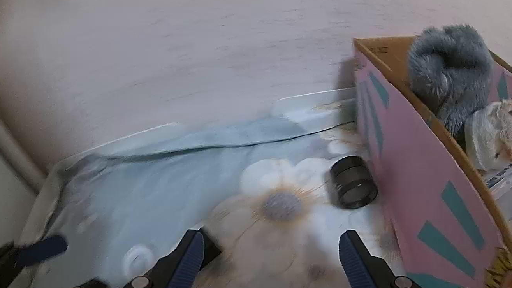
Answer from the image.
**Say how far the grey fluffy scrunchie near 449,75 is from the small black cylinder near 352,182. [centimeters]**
My estimate is 10.8 cm.

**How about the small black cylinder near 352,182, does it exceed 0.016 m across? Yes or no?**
Yes

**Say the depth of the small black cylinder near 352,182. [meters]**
It's 0.179 m away.

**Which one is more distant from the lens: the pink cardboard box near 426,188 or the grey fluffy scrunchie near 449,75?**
I'd go with the pink cardboard box.

